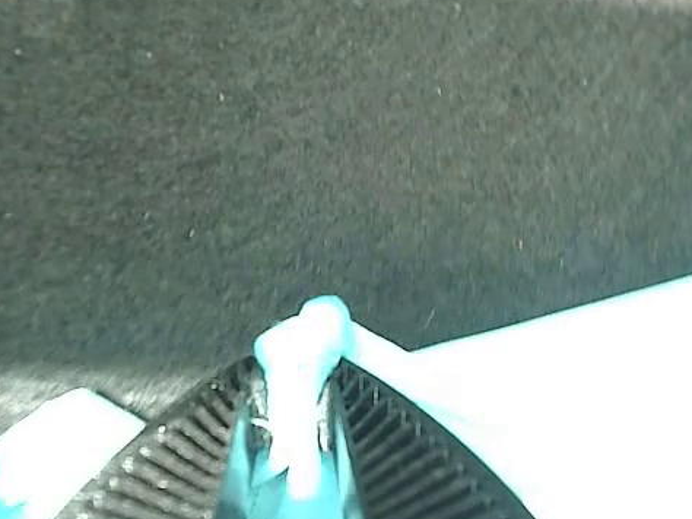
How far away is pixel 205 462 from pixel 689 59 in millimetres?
133

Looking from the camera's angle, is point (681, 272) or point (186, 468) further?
point (681, 272)

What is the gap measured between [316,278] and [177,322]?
0.036 meters

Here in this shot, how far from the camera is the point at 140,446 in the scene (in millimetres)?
100

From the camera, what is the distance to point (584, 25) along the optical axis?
0.147 m

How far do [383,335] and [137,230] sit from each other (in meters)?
0.065

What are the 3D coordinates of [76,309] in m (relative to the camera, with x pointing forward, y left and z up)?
(0.162, 0.065, -0.012)

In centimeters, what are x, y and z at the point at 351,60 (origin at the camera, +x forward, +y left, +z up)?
(14.7, -0.1, 4.4)

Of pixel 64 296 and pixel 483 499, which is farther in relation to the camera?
pixel 64 296

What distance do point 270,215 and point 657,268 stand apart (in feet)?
0.319

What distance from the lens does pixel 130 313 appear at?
0.163 metres

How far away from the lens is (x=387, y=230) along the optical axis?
0.161m

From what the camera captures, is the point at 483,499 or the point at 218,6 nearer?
the point at 483,499

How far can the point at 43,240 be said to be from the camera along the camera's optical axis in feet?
0.511

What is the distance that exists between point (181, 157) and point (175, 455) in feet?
0.247

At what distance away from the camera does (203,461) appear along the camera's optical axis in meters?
0.099

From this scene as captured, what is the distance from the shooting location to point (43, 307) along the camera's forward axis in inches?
6.34

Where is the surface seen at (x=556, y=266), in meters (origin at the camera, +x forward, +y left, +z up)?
(0.166, -0.053, -0.002)

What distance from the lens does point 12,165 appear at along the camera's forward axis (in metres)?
0.150

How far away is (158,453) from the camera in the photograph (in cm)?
9.9
